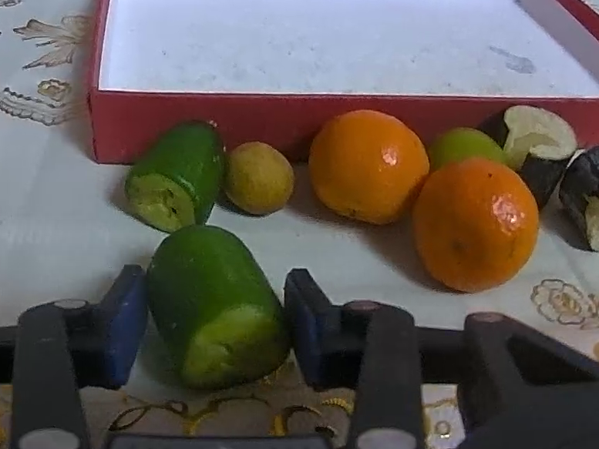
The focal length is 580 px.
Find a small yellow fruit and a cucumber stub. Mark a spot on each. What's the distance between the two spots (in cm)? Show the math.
Small yellow fruit: pixel (258, 185), depth ≈ 20.0 cm
Cucumber stub: pixel (216, 310), depth ≈ 12.6 cm
Difference across the image ≈ 2.7 cm
Depth difference = 20.0 − 12.6 = 7.4 cm
Straight-line distance = √(difference across the image² + depth difference²) = √(2.7² + 7.4²) = 7.9 cm
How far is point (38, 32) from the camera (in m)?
0.321
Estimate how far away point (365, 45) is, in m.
0.319
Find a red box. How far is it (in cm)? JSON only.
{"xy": [263, 39], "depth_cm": 31.6}
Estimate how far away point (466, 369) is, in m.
0.082
